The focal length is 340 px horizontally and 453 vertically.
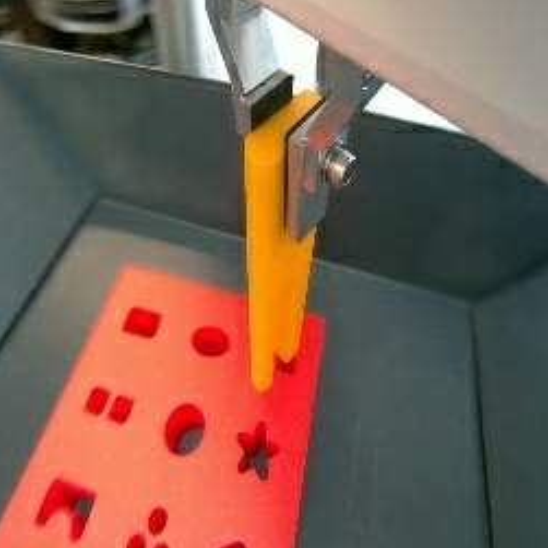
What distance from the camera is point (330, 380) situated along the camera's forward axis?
1.229 feet

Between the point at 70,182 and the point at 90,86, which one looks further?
the point at 70,182

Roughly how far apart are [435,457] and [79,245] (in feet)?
1.550

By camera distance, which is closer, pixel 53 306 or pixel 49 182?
pixel 53 306

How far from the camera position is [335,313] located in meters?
0.416

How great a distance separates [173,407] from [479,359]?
33.0cm

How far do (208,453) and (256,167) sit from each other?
0.732ft

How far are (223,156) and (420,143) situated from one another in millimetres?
225

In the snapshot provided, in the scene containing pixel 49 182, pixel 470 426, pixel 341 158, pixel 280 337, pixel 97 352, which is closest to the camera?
pixel 341 158

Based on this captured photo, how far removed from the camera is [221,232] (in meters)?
0.474

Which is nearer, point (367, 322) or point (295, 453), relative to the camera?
point (295, 453)

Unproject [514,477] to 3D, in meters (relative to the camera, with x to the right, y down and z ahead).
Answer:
(0.216, 0.137, 0.309)

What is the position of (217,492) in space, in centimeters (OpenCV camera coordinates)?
(-4.6, 13.3, 27.5)

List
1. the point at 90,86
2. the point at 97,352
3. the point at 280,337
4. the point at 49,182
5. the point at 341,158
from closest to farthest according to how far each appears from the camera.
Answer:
the point at 341,158 → the point at 280,337 → the point at 97,352 → the point at 90,86 → the point at 49,182

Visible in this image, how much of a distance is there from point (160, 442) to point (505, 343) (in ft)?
1.178

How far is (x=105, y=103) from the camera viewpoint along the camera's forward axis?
418 mm

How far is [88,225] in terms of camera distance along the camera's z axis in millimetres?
476

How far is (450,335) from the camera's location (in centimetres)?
40.5

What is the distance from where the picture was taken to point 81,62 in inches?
15.56

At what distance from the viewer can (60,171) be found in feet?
1.523

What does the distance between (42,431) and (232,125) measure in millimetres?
320

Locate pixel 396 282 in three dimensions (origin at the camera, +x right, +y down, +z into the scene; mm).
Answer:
(157, 8, 439)

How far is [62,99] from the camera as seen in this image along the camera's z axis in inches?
16.83
